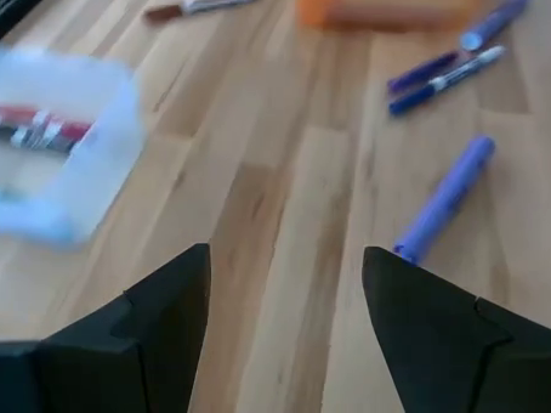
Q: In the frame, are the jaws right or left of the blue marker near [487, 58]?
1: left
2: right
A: 1
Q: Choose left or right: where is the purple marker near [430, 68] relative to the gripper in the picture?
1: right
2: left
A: 1
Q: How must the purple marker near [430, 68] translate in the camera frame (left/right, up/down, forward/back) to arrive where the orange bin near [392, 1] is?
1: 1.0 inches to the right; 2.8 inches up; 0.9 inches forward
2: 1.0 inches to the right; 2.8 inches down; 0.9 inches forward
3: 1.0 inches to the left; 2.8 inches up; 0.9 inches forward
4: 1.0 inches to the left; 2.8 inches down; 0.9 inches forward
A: 3
